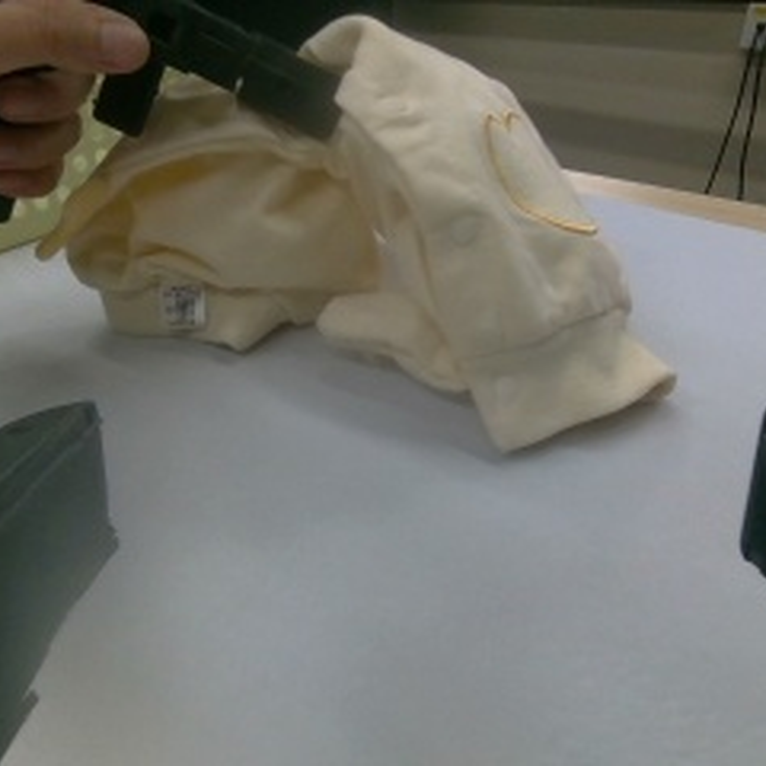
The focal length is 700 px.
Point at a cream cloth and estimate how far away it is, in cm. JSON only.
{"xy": [403, 234], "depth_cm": 25.4}
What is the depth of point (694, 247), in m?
0.37
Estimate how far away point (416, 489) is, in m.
0.23
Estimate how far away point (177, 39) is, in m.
0.23
